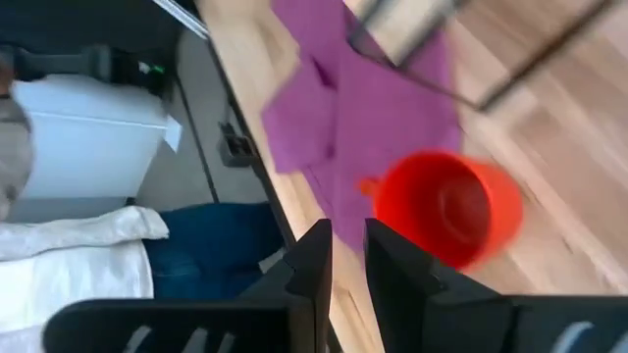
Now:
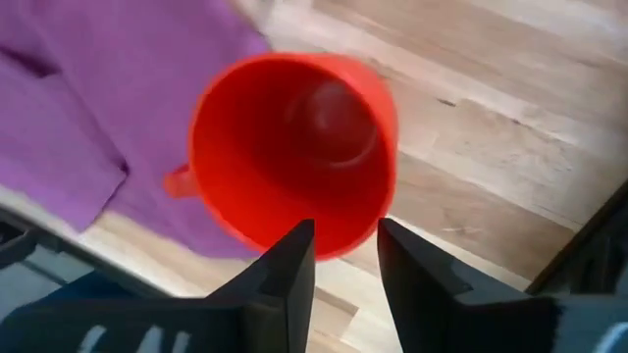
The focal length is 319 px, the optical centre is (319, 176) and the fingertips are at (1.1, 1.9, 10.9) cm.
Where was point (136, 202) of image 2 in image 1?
[320, 178]
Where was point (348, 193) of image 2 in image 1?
[452, 252]
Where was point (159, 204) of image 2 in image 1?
[335, 188]
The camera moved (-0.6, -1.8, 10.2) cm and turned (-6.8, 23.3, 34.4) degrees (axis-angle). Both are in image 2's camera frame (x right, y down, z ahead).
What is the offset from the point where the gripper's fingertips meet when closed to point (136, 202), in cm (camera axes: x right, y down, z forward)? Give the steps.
In image 1: (320, 178)
Lens distortion: small
Corrected for the turn = (320, 178) rotated by (6.8, -23.3, -34.4) degrees = (180, 180)
Parallax in x = 180 − 136 = 44 px
Pixels from centre = 180 − 319 = -139 px
Depth = (focal length × move right − pixels from centre × move ahead) / parallax = (319 × (-0.6) − (-139) × 10.2) / 44 = (-191.4 − (-1417.8)) / 44 = 1226.4 / 44 = 27.9 cm
Right of the camera = (x − centre x) × depth / focal length = (136 − 319) × 27.9 / 319 = -16.0 cm
Down from the camera = (y − centre y) × depth / focal length = (202 − 176) × 27.9 / 319 = 2.3 cm
From the fingertips = (right, down, depth) − fingertips = (-16.0, 2.3, 27.9) − (1.1, 1.9, 10.9) = (-17.1, 0.4, 17.0) cm
Between the fingers? no
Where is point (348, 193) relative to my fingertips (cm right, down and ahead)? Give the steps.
In image 1: (452, 252)
Lens distortion: small
Corrected for the turn = (452, 252) rotated by (6.8, -23.3, -34.4) degrees = (328, 166)
Parallax in y = 166 − 193 = -27 px
Pixels from centre = 166 − 176 = -10 px
Depth = (focal length × move down − pixels from centre × move ahead) / parallax = (319 × (-1.8) − (-10) × 10.2) / (-27) = (-574.2 − (-102)) / (-27) = -472.2 / (-27) = 17.5 cm
Right of the camera = (x − centre x) × depth / focal length = (348 − 319) × 17.5 / 319 = 1.6 cm
Down from the camera = (y − centre y) × depth / focal length = (193 − 176) × 17.5 / 319 = 0.9 cm
From the fingertips = (right, down, depth) − fingertips = (1.6, 0.9, 17.5) − (1.1, 1.9, 10.9) = (0.5, -1.0, 6.6) cm
Between the fingers? no
